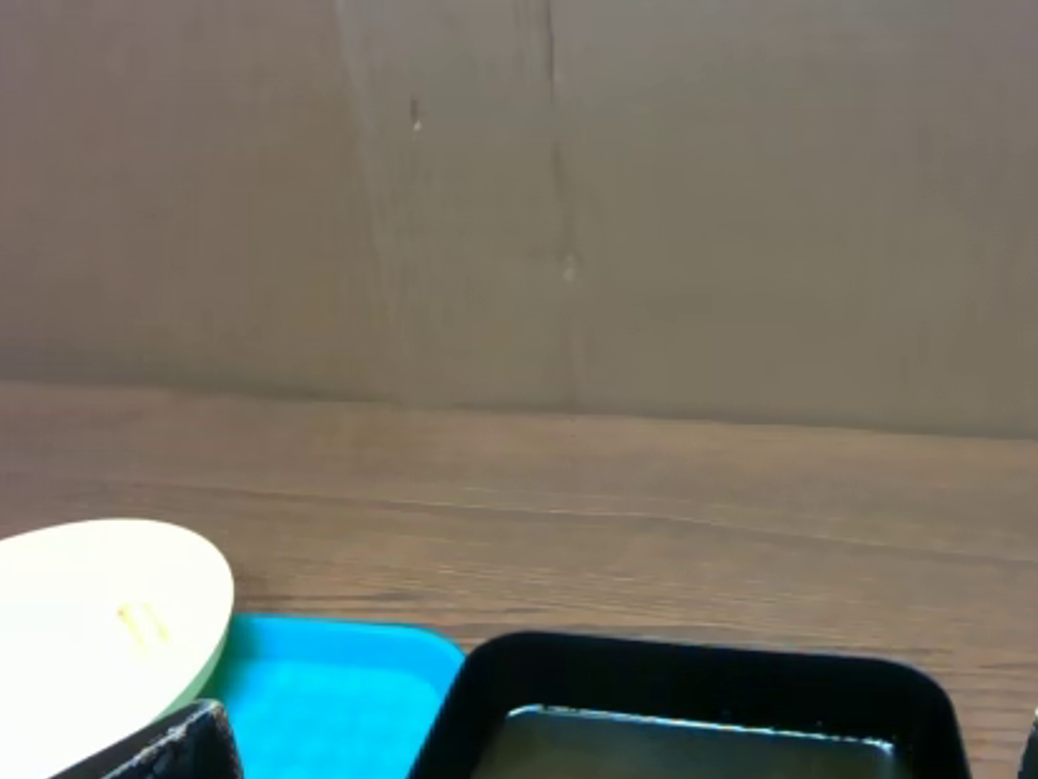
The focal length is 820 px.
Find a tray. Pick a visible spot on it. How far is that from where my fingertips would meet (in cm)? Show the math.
Where the fingertips would meet: at (621, 748), depth ≈ 9.5 cm
Tray: at (599, 729), depth ≈ 34.1 cm
Ahead = object depth − fingertip depth = 34.1 − 9.5 = 24.6 cm
Right of the fingertips ≈ -1.0 cm
Down from the fingertips ≈ 8.3 cm
Straight-line distance = √(ahead² + right² + down²) = √(24.6² + (-1.0)² + 8.3²) = 26.0 cm
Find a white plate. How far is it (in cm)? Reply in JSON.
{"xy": [23, 652], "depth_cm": 37.9}
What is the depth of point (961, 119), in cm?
49.6
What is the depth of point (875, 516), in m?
0.49
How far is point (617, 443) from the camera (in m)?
0.59
